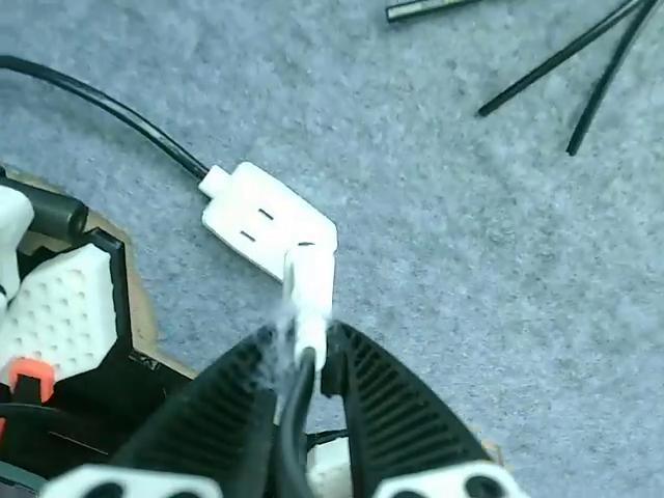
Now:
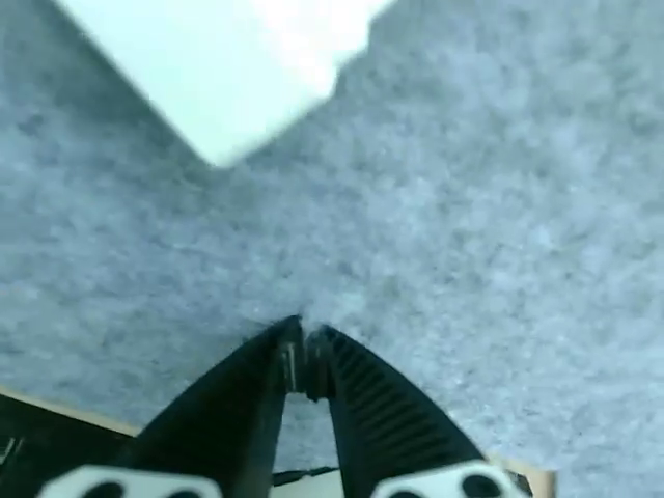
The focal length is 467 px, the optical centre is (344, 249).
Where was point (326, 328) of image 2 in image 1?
[354, 328]
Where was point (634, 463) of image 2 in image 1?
[549, 444]
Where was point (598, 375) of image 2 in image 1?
[508, 370]
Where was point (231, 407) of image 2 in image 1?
on the gripper
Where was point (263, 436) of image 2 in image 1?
on the gripper
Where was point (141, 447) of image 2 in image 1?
on the gripper
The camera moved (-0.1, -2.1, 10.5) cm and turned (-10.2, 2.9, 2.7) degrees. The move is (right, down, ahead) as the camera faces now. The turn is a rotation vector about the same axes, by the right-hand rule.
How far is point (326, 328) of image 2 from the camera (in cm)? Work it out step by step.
Match in image 1: (354, 328)
Lens distortion: small
With the camera's turn undone = (354, 328) rotated by (10.2, -2.9, -2.7) degrees = (332, 244)
Parallax in y = 244 - 328 = -84 px
Pixels from centre = 244 - 249 = -5 px
Depth = (focal length * move down - pixels from centre * move ahead) / parallax = (467 * (-2.1) - (-5) * 10.5) / (-84) = (-980.7 - (-52.5)) / (-84) = -928.2 / (-84) = 11.1 cm
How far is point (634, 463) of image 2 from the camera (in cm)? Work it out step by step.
Match in image 1: (549, 444)
Lens distortion: small
With the camera's turn undone = (549, 444) rotated by (10.2, -2.9, -2.7) degrees = (518, 341)
Parallax in y = 341 - 463 = -122 px
Pixels from centre = 341 - 249 = 92 px
Depth = (focal length * move down - pixels from centre * move ahead) / parallax = (467 * (-2.1) - 92 * 10.5) / (-122) = (-980.7 - 966) / (-122) = -1946.7 / (-122) = 16.0 cm
